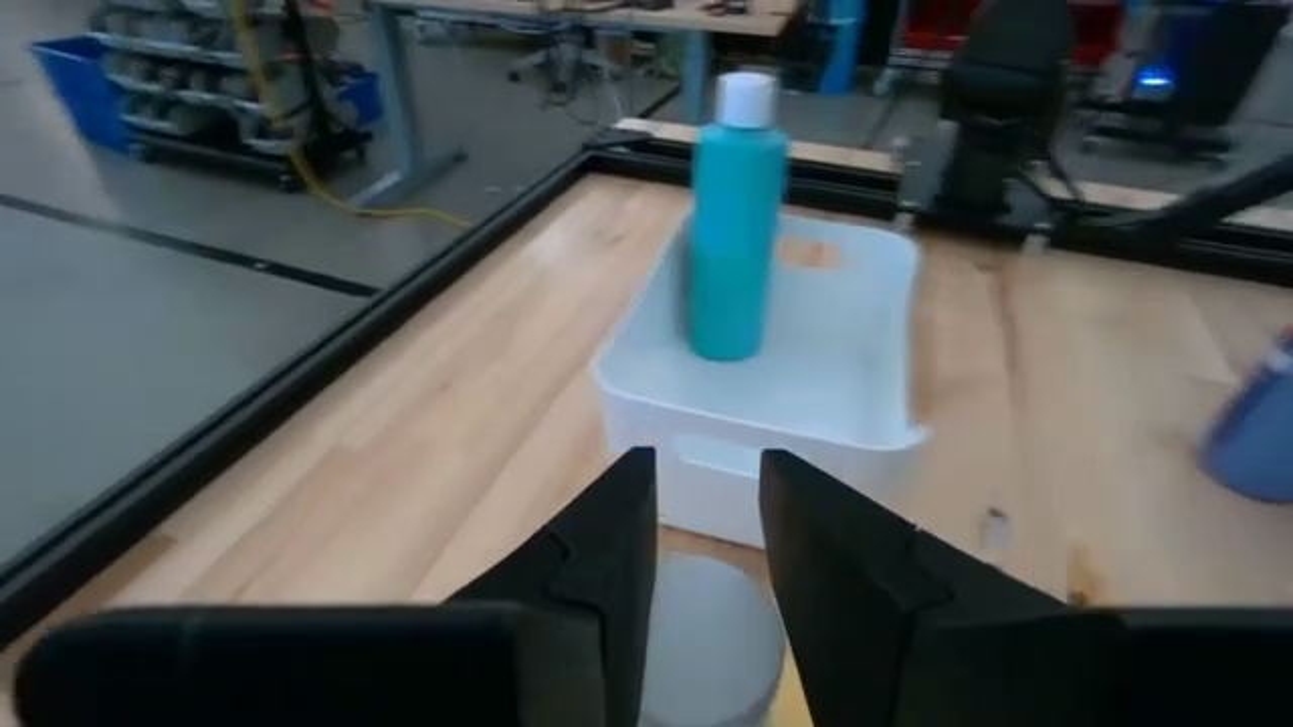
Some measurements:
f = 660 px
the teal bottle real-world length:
6 inches.
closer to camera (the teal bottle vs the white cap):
The white cap.
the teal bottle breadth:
2 inches.
